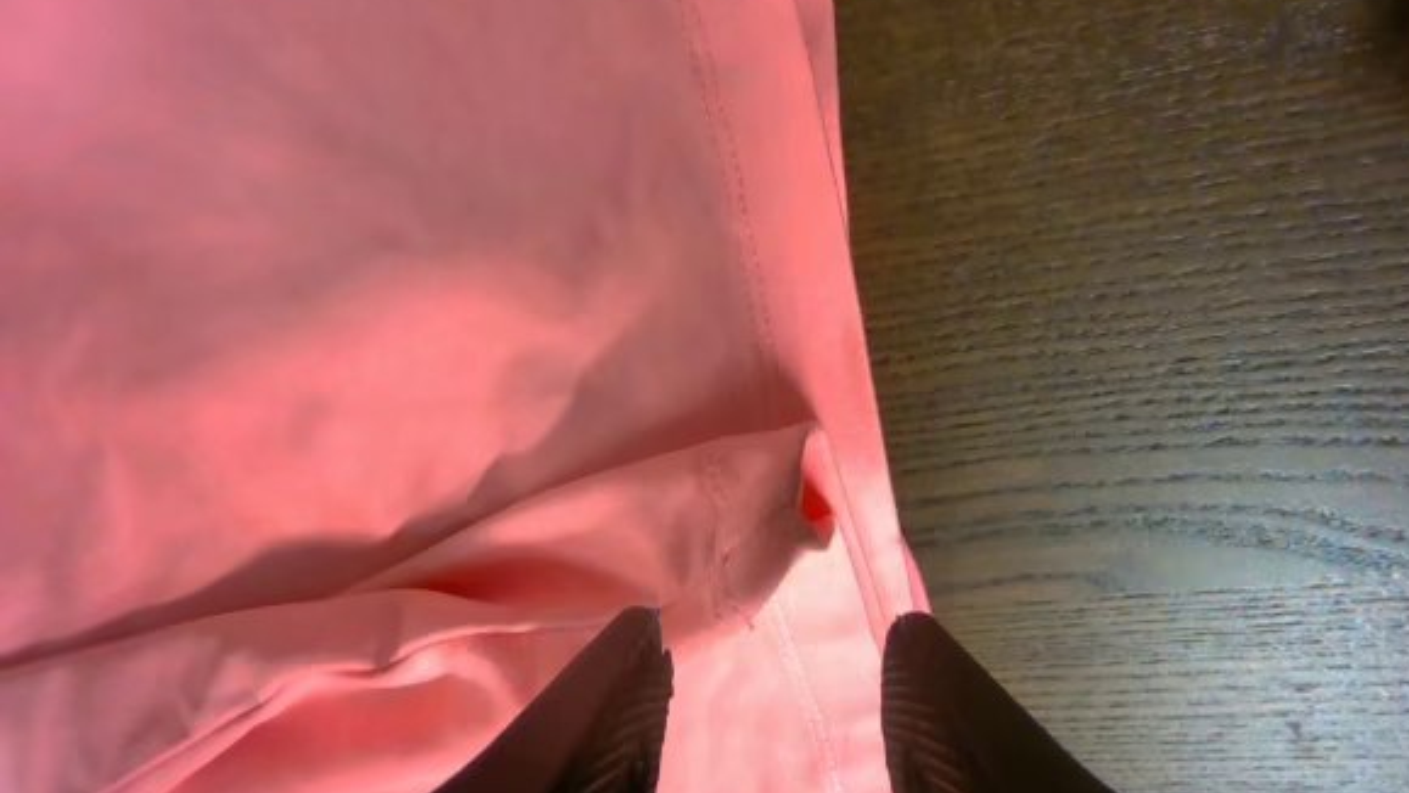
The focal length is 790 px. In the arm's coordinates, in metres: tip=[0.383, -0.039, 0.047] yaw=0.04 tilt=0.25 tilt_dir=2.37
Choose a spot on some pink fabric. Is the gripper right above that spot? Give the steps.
Pink fabric: at (434, 373)
Spot straight below the gripper: (822, 483)
Offset right in the picture: about -0.079 m
Offset up in the picture: about 0.016 m
Picture right, in the arm's axes = (cos(yaw), sin(yaw)) = (cos(0.04), sin(0.04)) = (0.999, 0.040)
Picture up, in the arm's axes = (-sin(yaw), cos(yaw)) = (-0.040, 0.999)
Move = offset right * picture right + offset up * picture up = -0.079 * (0.999, 0.040) + 0.016 * (-0.040, 0.999) = (-0.080, 0.013) m
New position = tip + move = (0.383, -0.039) + (-0.080, 0.013) = (0.303, -0.026) m
Distance to move = sqrt((-0.080)^2 + 0.013^2) = 0.081 m
Lined up (within 0.02 m)? 0.081 >= 0.02, so no
